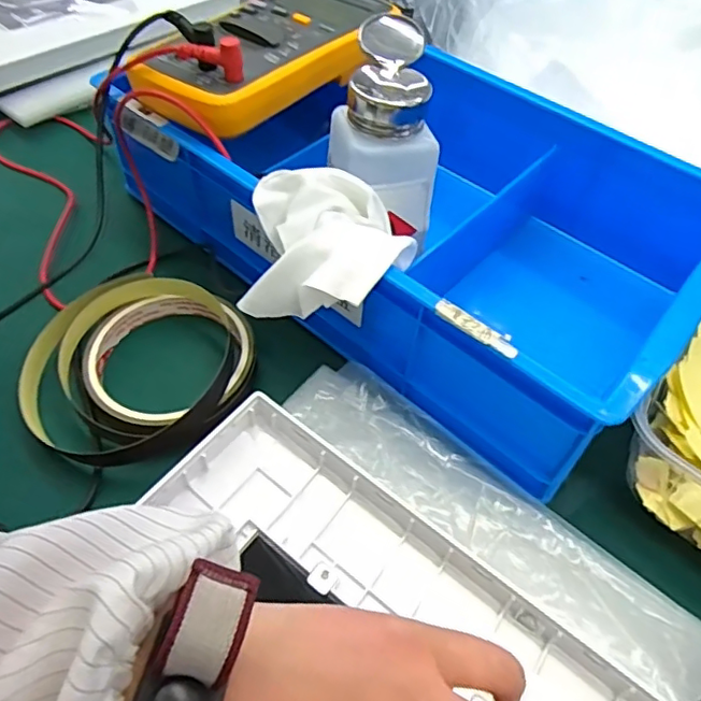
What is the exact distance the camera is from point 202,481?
0.942 feet

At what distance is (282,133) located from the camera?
35.4 centimetres

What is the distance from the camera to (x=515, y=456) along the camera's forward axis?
0.294 m

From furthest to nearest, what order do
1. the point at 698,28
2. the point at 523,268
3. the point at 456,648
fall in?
1. the point at 698,28
2. the point at 523,268
3. the point at 456,648

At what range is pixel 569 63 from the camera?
500 mm

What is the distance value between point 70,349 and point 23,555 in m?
0.167

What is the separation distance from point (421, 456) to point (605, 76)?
0.394m

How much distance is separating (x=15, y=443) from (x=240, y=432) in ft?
0.355

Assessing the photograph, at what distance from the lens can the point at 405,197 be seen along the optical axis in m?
0.309

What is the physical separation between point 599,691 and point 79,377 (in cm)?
27.5

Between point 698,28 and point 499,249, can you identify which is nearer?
point 499,249

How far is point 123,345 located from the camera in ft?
1.141

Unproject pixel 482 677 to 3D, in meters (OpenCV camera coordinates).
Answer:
(0.041, 0.100, 0.199)

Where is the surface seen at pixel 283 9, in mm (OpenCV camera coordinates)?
(-44, -222, 371)

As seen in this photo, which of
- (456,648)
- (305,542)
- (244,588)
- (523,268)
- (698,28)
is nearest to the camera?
(244,588)

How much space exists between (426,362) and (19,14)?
1.573 ft

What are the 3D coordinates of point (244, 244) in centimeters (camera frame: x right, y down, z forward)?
(-6.3, -6.4, 35.5)

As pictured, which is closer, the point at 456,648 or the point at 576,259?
the point at 456,648

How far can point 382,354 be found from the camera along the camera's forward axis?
12.54 inches

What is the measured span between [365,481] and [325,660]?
0.296 feet

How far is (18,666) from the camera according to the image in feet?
0.521

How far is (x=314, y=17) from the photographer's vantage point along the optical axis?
36.6 cm
